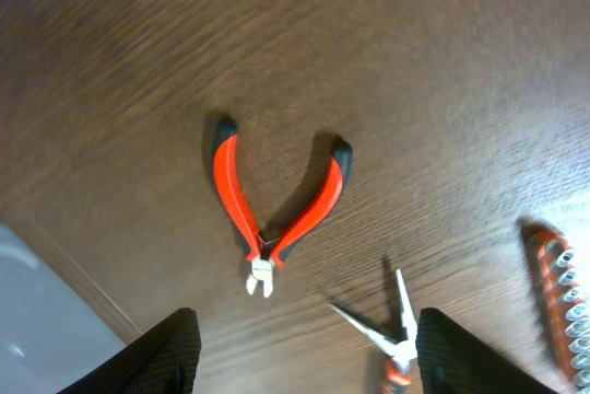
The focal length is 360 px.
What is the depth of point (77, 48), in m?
0.18
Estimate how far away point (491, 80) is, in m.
0.17
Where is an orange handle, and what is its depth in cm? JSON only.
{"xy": [319, 209], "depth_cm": 19.3}
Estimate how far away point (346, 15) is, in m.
0.17
